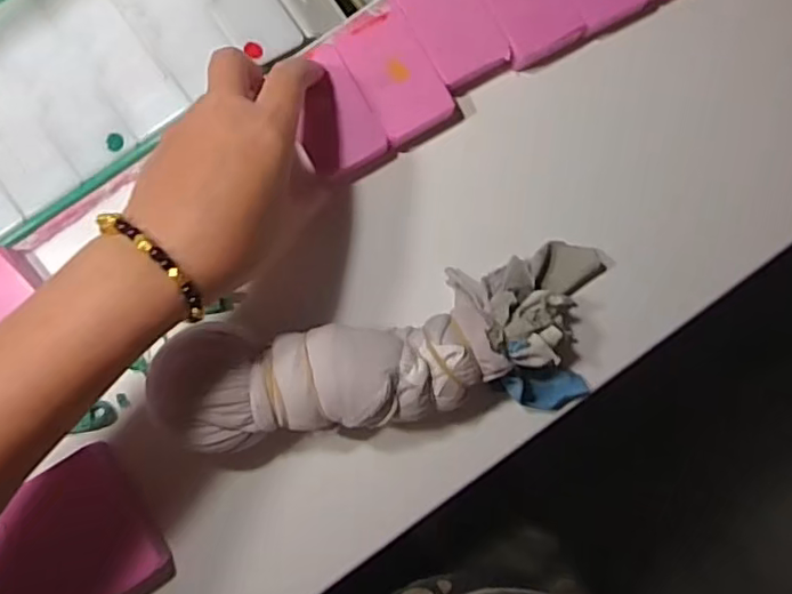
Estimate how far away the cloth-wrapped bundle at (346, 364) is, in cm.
36.3
